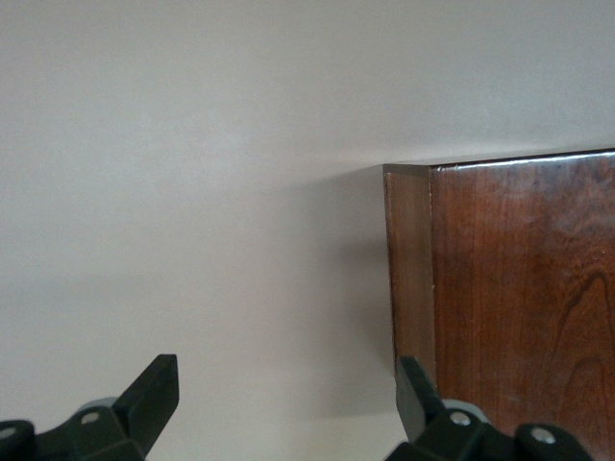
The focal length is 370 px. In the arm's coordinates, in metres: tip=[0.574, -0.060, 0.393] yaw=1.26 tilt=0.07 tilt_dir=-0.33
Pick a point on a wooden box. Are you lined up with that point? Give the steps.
Wooden box: pixel (519, 288)
Spot straight below the gripper: (304, 235)
Offset right in the picture ≈ 0.208 m
Offset up in the picture ≈ -0.023 m
Picture right, in the arm's axes = (cos(yaw), sin(yaw)) = (cos(1.26), sin(1.26)) = (0.306, 0.952)
Picture up, in the arm's axes = (-sin(yaw), cos(yaw)) = (-0.952, 0.306)
Move = offset right × picture right + offset up × picture up = 0.208 × (0.306, 0.952) + (-0.023) × (-0.952, 0.306) = (0.086, 0.191) m
Goal = tip + move = (0.574, -0.060) + (0.086, 0.191) = (0.660, 0.131) m
Length of the move = √(0.086² + 0.191²) = 0.209 m
Lined up (within 0.02 m)? 0.209 ≥ 0.02, so no
